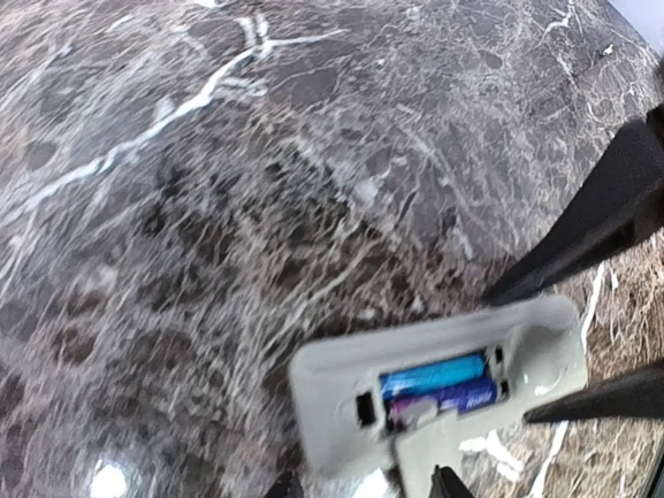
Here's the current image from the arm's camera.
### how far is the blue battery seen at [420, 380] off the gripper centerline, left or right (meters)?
Right by 0.019 m

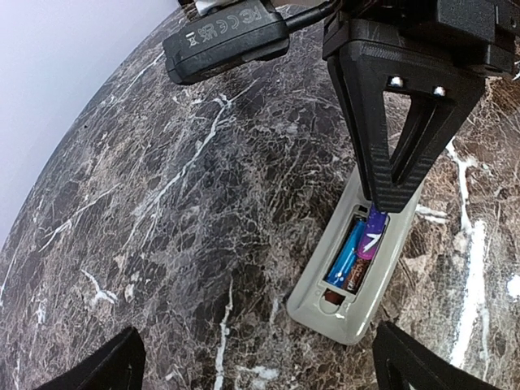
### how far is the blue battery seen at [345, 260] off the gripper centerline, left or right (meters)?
Right by 0.050 m

